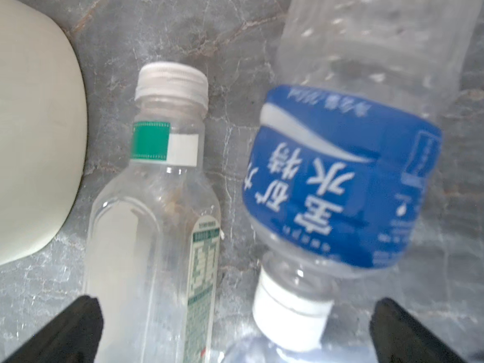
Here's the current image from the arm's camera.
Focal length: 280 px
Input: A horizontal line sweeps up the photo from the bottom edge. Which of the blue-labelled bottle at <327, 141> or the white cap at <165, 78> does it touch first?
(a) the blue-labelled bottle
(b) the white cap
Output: a
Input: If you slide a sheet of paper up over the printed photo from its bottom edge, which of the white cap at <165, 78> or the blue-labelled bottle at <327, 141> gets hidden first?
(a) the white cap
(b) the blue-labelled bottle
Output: b
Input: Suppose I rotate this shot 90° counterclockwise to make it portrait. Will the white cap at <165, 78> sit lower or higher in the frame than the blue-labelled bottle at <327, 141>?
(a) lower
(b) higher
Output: a
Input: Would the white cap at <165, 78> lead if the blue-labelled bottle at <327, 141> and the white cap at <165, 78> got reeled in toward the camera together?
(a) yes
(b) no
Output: b
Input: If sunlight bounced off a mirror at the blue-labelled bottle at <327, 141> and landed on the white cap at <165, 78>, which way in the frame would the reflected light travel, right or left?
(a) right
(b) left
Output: b
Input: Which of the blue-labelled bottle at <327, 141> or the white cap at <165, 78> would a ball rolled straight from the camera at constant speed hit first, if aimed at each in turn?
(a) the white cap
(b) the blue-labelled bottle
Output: b
